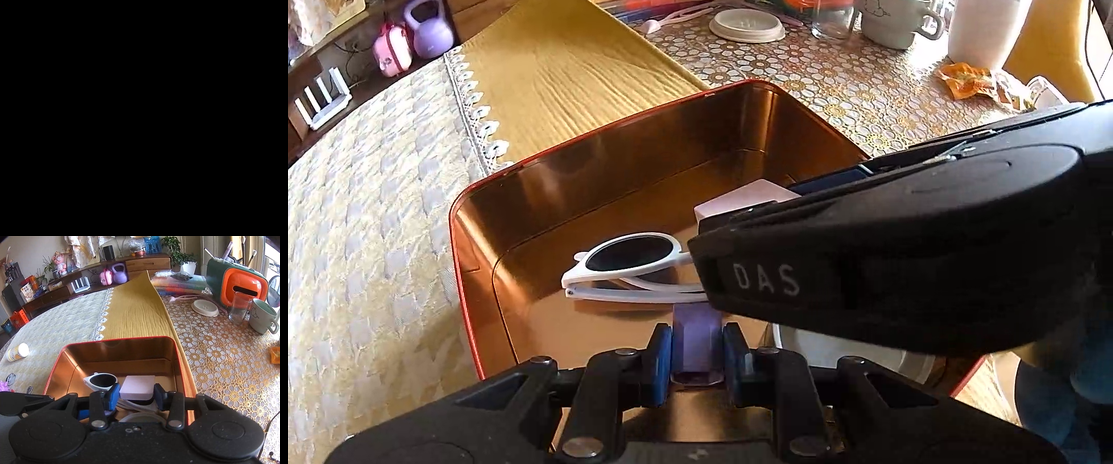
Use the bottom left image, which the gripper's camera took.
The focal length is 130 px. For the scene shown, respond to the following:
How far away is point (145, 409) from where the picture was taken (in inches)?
5.47

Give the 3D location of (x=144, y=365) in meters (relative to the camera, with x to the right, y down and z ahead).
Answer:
(0.011, 0.016, 0.221)

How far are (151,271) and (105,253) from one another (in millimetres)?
687

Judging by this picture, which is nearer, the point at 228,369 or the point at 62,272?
the point at 228,369

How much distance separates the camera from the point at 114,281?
144.1cm

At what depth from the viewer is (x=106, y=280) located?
4.519 feet

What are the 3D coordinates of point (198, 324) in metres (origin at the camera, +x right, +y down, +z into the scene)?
(0.147, -0.075, 0.286)

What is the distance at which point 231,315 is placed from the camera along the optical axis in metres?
0.276

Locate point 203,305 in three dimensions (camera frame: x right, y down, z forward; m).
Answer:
(0.190, -0.143, 0.322)

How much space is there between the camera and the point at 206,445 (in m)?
0.038

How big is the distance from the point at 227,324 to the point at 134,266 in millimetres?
1347

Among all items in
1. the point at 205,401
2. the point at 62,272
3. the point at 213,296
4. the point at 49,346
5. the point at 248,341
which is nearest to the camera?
the point at 205,401

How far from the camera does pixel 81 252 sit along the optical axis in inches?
47.27

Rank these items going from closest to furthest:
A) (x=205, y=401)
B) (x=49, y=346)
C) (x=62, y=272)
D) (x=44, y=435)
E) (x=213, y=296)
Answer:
(x=44, y=435)
(x=205, y=401)
(x=49, y=346)
(x=213, y=296)
(x=62, y=272)

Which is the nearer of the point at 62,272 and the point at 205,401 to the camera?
the point at 205,401

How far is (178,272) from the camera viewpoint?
37.5 centimetres

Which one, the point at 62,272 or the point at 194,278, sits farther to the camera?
the point at 62,272

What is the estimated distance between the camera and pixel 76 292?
5.000 ft

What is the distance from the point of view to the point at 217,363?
21.2cm

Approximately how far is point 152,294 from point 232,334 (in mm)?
256

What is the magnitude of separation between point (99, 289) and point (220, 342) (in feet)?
5.190

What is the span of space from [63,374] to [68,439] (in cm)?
17.9

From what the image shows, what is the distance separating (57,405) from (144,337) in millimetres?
144
